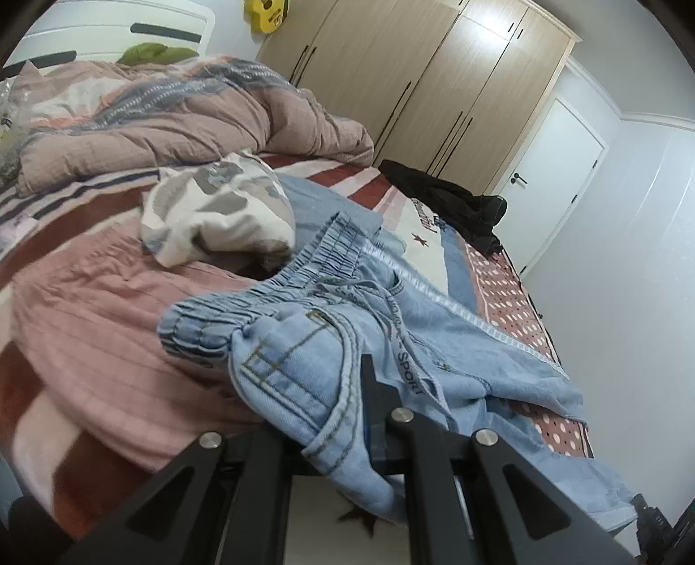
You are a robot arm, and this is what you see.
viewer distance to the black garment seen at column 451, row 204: 95 cm
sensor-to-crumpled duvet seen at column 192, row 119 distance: 50 cm
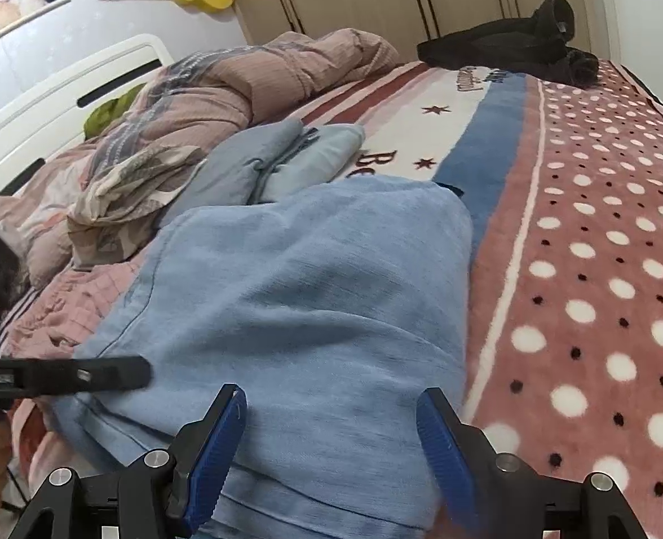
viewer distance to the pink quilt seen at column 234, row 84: 80 cm
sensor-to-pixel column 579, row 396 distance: 13 cm
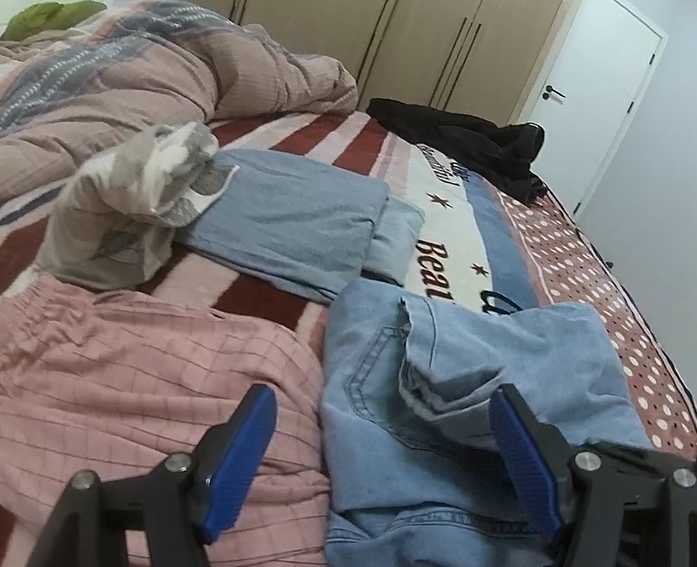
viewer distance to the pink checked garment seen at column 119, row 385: 18 cm
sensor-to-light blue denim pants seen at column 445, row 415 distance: 17 cm
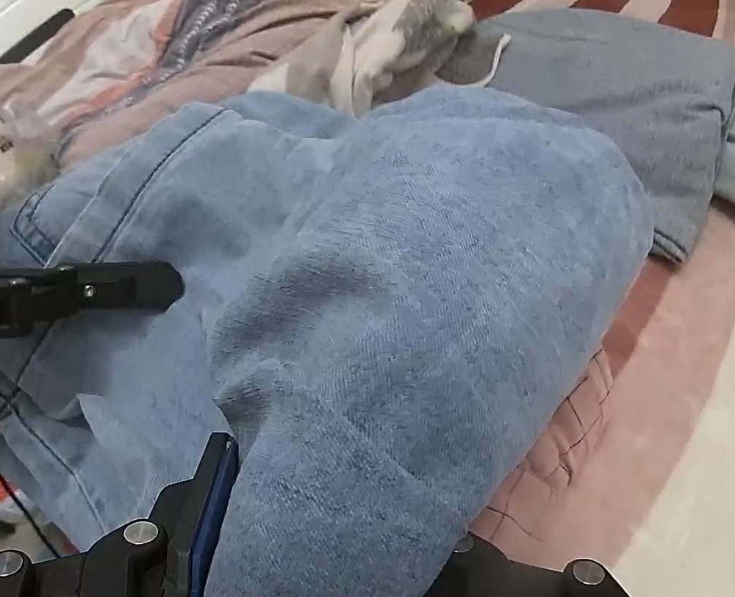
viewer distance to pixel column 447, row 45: 31 cm
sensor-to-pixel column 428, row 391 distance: 8 cm
